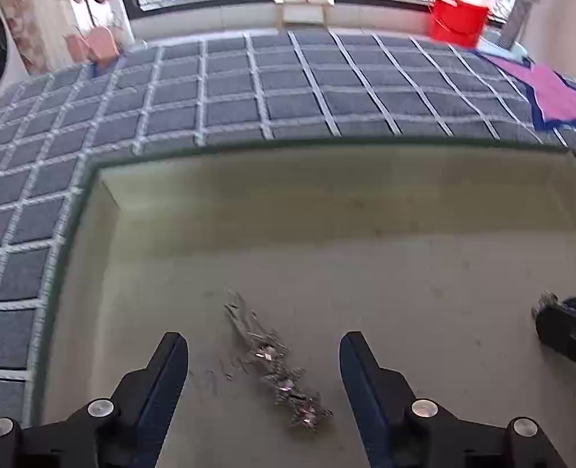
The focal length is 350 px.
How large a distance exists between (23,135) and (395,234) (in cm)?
30.2

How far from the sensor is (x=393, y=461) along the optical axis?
63 mm

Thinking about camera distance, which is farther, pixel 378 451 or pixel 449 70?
pixel 449 70

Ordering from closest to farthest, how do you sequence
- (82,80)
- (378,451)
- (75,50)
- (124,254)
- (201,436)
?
1. (378,451)
2. (201,436)
3. (124,254)
4. (82,80)
5. (75,50)

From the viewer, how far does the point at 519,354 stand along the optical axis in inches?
5.13

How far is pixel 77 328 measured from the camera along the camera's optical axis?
0.406ft

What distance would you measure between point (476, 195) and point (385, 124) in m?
0.081

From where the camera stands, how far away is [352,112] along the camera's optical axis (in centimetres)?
23.4

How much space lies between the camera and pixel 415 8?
5.079 ft

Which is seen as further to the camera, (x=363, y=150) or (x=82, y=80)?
(x=82, y=80)

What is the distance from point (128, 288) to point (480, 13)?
1.883 meters

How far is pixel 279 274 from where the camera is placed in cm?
15.5

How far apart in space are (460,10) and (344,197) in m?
1.736

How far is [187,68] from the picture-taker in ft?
0.914

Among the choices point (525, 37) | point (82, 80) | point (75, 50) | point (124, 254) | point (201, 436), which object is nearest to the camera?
point (201, 436)

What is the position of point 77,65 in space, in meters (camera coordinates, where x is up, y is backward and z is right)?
(0.189, -0.308, -0.226)

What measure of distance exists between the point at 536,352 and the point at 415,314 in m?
0.067

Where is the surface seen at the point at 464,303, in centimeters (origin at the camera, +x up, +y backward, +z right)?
(-3.1, -14.6, 8.1)

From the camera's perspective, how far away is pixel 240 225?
6.67 inches

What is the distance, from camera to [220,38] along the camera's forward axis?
314mm

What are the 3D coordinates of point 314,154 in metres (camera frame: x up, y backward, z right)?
(0.038, -0.165, 0.013)

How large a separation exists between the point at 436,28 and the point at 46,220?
190.9 centimetres

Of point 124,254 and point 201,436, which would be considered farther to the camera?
point 124,254
